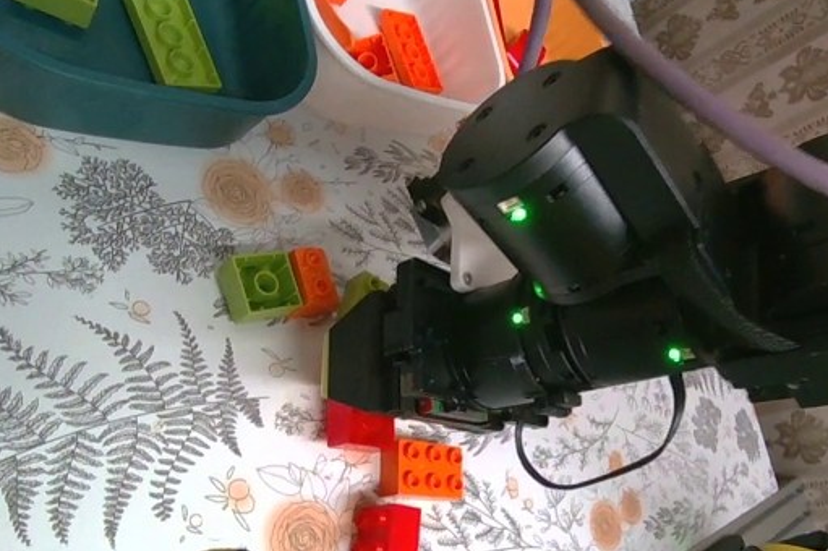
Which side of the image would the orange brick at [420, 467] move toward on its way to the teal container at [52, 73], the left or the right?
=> left
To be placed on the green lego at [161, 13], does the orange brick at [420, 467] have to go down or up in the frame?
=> up
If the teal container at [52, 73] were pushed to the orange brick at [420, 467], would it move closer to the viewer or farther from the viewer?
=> farther
